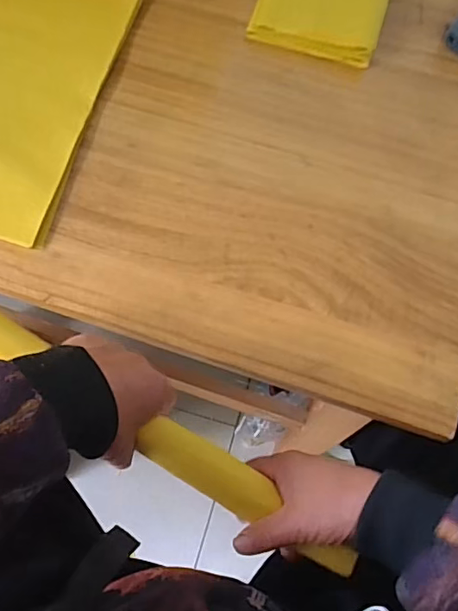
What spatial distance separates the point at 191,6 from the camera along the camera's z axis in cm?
61.1

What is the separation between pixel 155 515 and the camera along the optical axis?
80.0 cm

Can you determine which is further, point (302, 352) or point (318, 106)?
point (318, 106)

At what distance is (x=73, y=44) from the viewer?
0.56m

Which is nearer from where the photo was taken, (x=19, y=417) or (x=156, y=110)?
(x=19, y=417)

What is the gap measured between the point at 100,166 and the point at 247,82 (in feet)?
0.57

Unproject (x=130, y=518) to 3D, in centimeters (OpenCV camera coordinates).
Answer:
(-15.4, 33.5, 79.2)

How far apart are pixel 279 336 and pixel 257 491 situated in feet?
0.45

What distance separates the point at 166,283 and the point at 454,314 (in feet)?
0.81

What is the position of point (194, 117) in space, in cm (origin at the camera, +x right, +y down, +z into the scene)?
(-3.6, -17.2, 55.2)

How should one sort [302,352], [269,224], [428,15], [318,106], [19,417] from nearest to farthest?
[19,417] → [302,352] → [269,224] → [318,106] → [428,15]

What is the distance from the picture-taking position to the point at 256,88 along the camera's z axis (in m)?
0.57

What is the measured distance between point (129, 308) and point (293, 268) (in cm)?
14.7

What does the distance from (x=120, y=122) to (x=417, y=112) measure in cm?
28.2

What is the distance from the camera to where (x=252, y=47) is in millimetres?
594

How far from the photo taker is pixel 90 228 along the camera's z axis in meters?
0.49

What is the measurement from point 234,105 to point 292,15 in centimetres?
10.8

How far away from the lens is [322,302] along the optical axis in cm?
47.5

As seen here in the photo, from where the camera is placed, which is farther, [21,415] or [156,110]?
[156,110]

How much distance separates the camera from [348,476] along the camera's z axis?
0.35 meters

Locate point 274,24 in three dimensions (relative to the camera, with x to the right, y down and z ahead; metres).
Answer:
(0.041, -0.266, 0.589)

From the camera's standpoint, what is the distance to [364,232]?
0.51 m

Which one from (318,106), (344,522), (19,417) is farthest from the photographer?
(318,106)
